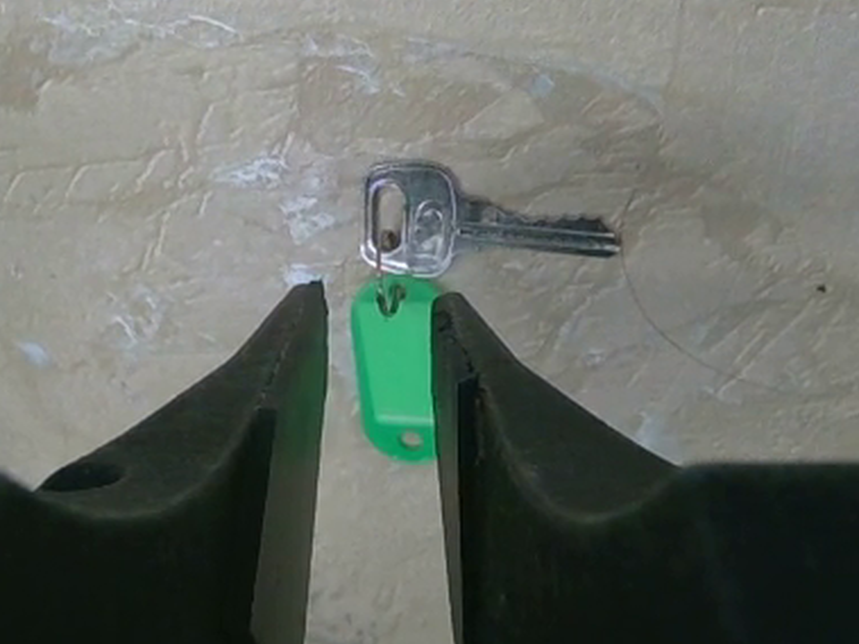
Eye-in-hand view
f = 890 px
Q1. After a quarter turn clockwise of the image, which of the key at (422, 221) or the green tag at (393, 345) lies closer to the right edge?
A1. the key

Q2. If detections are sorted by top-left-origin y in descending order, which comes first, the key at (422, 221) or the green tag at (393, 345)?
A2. the green tag

